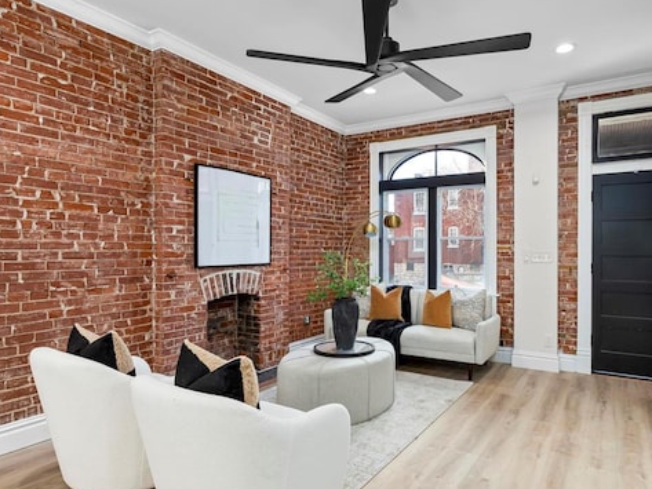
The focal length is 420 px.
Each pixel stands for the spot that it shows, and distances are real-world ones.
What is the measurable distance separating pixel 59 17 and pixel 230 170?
65.2 inches

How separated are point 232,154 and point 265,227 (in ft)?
2.73

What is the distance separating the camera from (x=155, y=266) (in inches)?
146

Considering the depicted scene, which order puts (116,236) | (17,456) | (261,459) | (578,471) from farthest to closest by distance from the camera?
1. (116,236)
2. (17,456)
3. (578,471)
4. (261,459)

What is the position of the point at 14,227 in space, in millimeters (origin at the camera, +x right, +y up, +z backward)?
(-2028, 106, -2972)

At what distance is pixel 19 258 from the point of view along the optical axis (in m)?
2.99

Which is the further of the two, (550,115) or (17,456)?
(550,115)

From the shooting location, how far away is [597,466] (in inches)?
94.9

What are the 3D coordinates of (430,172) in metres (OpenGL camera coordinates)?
(1.45, 0.98, -5.57)

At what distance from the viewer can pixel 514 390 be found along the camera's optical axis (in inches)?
150

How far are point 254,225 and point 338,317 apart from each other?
1529mm

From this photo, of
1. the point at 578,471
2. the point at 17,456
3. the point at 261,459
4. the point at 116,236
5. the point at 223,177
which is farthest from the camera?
the point at 223,177

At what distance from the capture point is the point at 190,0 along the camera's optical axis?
10.3 feet

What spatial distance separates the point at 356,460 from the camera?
8.59ft

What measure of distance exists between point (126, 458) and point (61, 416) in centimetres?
41

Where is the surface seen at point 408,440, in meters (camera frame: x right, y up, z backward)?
(0.59, -1.38, -2.87)

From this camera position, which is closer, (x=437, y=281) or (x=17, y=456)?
(x=17, y=456)

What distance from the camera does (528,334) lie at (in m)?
4.51

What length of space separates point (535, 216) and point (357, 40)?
272 centimetres

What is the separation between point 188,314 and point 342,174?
3220 mm

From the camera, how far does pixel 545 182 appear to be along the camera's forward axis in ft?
14.6

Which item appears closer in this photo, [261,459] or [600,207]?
[261,459]

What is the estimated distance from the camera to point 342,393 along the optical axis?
3.12 m
